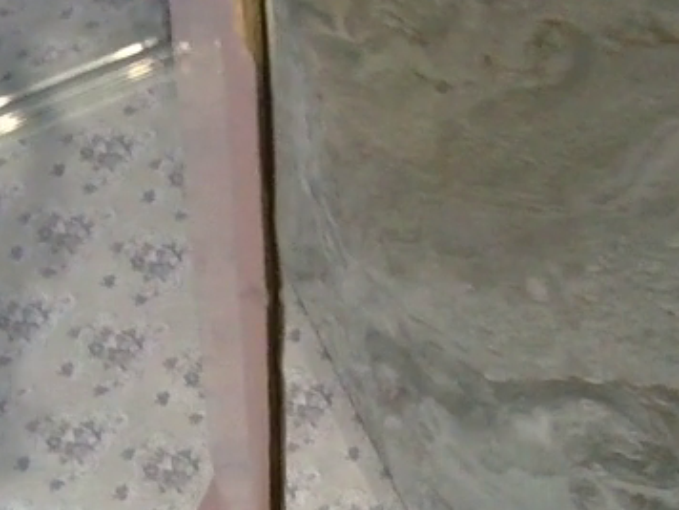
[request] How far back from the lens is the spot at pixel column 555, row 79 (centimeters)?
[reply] Approximately 22.4 cm.
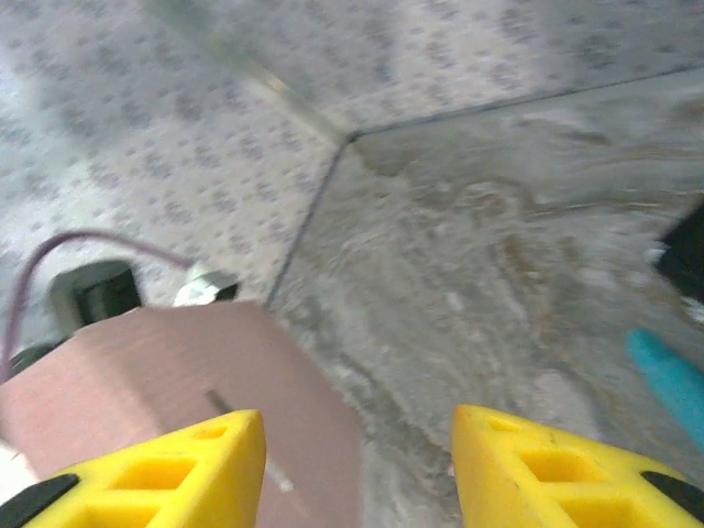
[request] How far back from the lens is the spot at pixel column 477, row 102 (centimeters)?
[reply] Approximately 61.0 cm.
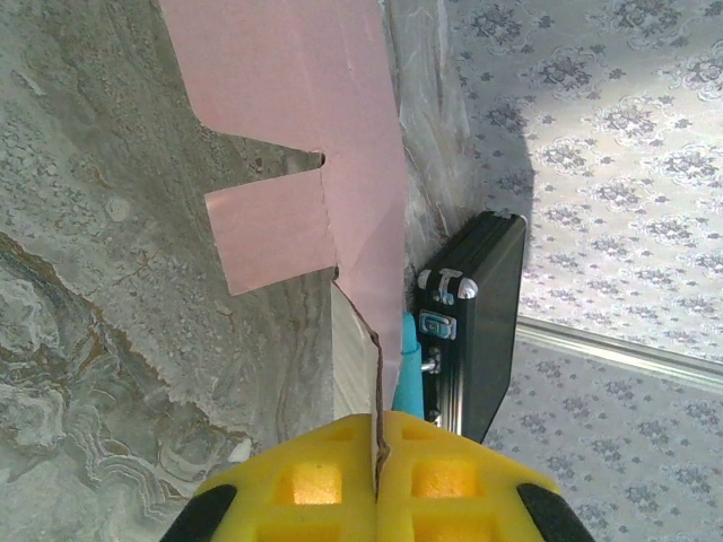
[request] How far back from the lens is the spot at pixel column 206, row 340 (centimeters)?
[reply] Approximately 24.7 cm.
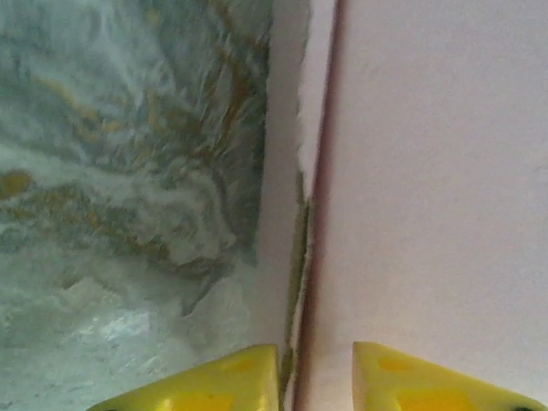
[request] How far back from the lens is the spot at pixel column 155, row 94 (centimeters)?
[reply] Approximately 8.9 cm.
